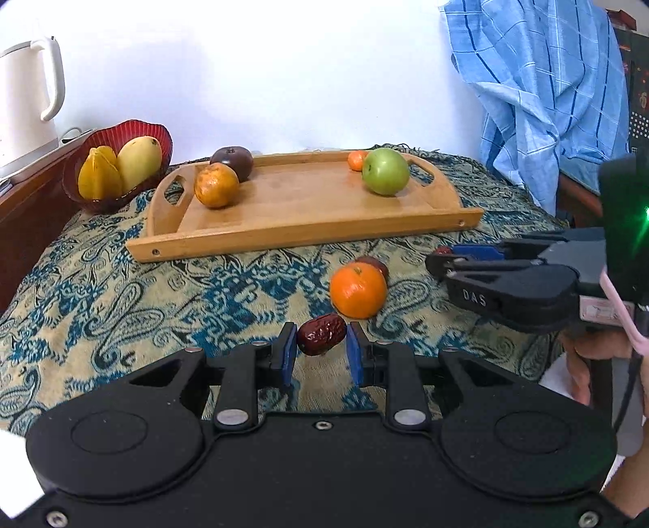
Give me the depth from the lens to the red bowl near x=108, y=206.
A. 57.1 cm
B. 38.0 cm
B
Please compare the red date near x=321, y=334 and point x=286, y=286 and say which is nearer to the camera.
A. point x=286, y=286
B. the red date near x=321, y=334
B
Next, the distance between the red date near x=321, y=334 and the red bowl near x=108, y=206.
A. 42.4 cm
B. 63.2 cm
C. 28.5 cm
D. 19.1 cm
A
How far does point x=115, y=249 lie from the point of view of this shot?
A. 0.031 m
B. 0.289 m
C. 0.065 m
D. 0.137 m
B
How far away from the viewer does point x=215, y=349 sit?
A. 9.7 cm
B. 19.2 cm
B
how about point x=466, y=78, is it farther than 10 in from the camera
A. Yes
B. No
A
